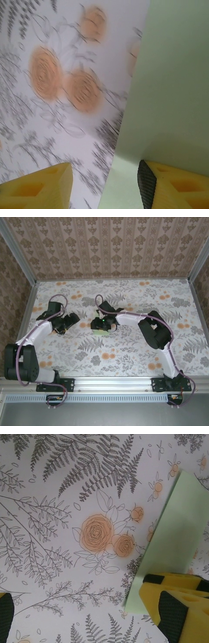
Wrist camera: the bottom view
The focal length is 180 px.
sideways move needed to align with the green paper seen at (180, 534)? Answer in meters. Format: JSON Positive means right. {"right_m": 0.137}
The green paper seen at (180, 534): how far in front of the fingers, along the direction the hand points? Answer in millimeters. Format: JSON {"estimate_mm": 154}
